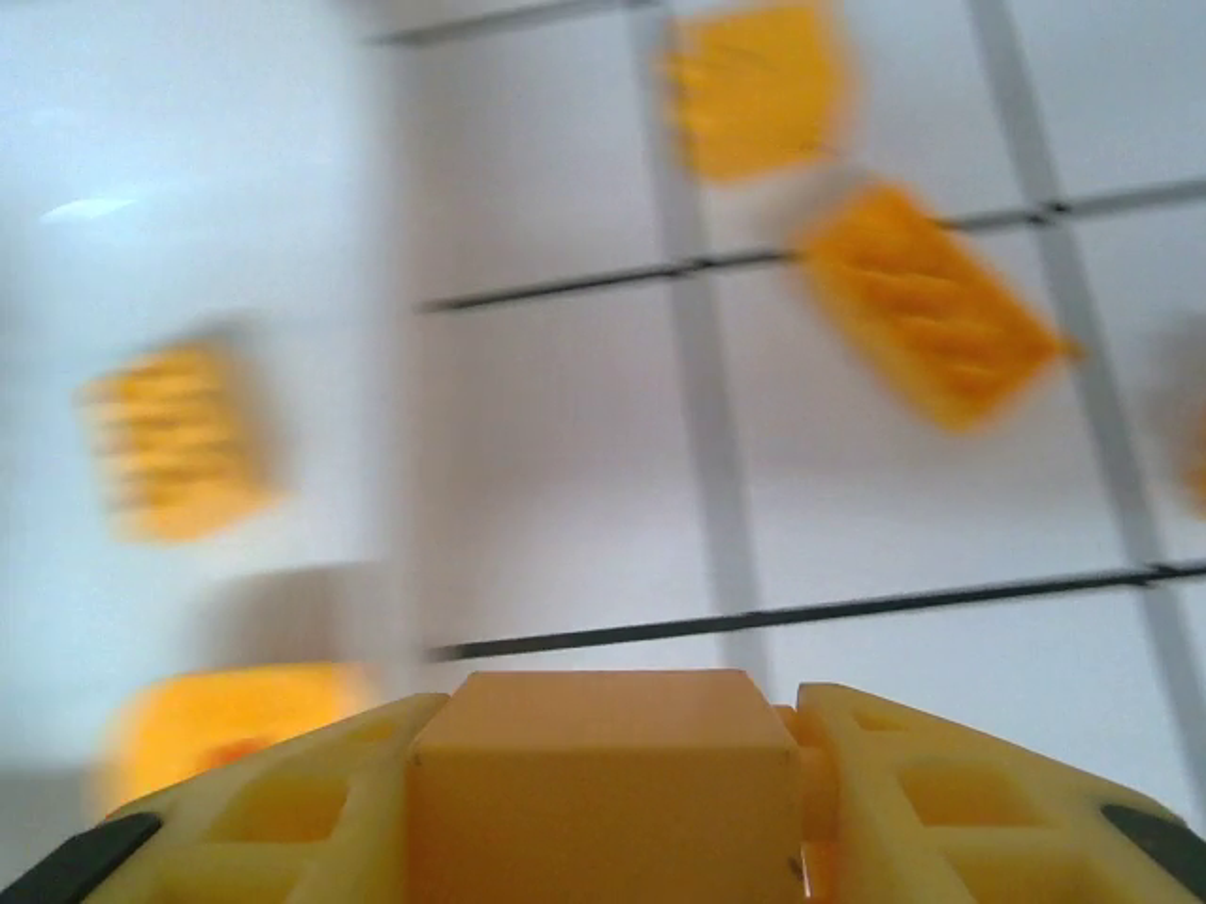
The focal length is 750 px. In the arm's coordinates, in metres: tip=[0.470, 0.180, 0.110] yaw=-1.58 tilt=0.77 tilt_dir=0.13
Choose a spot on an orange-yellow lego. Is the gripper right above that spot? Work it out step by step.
Orange-yellow lego: pixel (600, 782)
Where the gripper would land: (618, 734)
Error right in the picture ≈ 0.001 m
Error up in the picture ≈ -0.003 m
Picture right, in the arm's axes = (cos(yaw), sin(yaw)) = (cos(-1.58), sin(-1.58)) = (-0.009, -1.000)
Picture up, in the arm's axes = (-sin(yaw), cos(yaw)) = (1.000, -0.009)
Move = error right * picture right + error up * picture up = 0.001 * (-0.009, -1.000) + (-0.003) * (1.000, -0.009) = (-0.003, -0.001) m
Target = tip + move = (0.470, 0.180) + (-0.003, -0.001) = (0.467, 0.179) m
Length of the move = sqrt((-0.003)^2 + (-0.001)^2) = 0.003 m
Lined up (within 0.02 m)? 0.003 < 0.02, so yes
